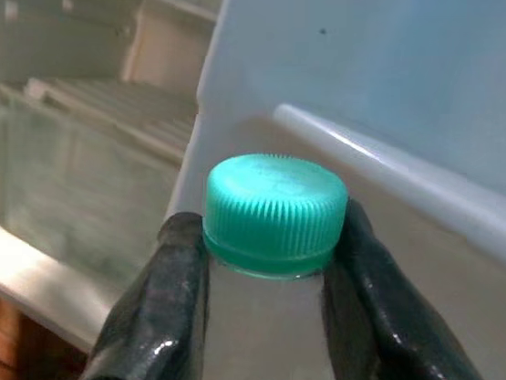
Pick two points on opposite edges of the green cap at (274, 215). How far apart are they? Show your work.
Actual size ≈ 2.8 cm
Opposite edges: (206, 206), (342, 225)
Size in pixels = √((342 - 206)² + (225 - 206)²) = 137 px
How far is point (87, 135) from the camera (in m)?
0.46
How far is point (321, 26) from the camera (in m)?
0.14
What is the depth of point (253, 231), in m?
0.07
